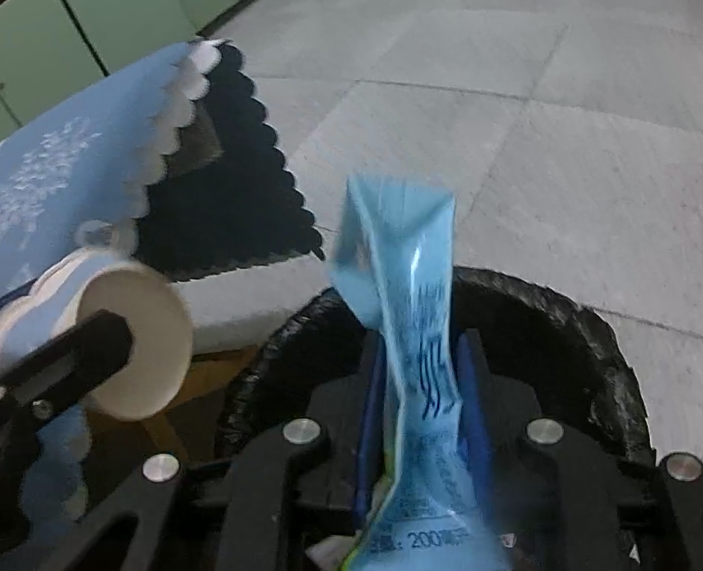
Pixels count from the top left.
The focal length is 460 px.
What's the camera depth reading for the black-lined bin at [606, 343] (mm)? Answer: 298
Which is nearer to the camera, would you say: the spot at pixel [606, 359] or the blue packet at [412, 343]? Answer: blue packet at [412, 343]
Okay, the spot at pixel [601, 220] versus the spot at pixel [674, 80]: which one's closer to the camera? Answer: spot at pixel [601, 220]
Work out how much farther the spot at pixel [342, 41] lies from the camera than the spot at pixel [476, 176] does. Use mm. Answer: 535
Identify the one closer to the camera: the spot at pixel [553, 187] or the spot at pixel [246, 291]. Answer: spot at pixel [553, 187]
